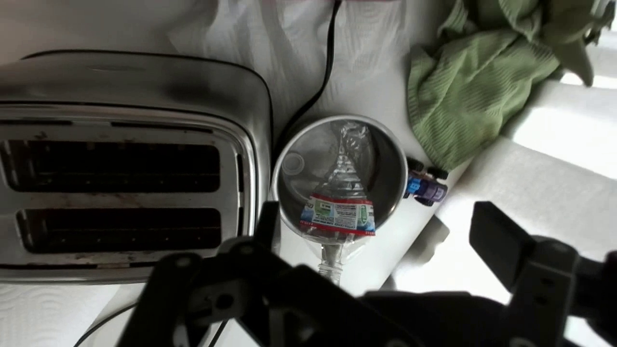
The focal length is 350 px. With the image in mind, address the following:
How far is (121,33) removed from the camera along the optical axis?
0.376m

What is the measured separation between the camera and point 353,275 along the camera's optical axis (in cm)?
55.7

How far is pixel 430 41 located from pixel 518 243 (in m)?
0.374

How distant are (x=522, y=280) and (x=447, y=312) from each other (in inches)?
0.90

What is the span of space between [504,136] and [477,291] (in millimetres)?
211

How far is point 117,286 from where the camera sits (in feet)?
1.591

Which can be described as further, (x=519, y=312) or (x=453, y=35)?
(x=453, y=35)

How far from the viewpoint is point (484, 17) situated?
1.330 feet

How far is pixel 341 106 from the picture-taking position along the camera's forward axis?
1.480 feet

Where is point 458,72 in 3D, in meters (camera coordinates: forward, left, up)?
(0.429, -0.178, 0.125)

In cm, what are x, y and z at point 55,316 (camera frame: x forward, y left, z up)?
(48.2, 34.8, -19.2)

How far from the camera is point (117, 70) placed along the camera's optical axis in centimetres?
31.0

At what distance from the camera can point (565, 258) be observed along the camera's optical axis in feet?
0.362

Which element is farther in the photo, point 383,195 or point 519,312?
point 383,195

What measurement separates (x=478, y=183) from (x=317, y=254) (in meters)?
0.247

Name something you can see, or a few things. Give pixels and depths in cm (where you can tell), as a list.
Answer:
- round silver-metal bin (393, 173): 42.8 cm
- crumpled clear-plastic bottle (340, 212)

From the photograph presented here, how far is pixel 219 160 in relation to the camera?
271 millimetres
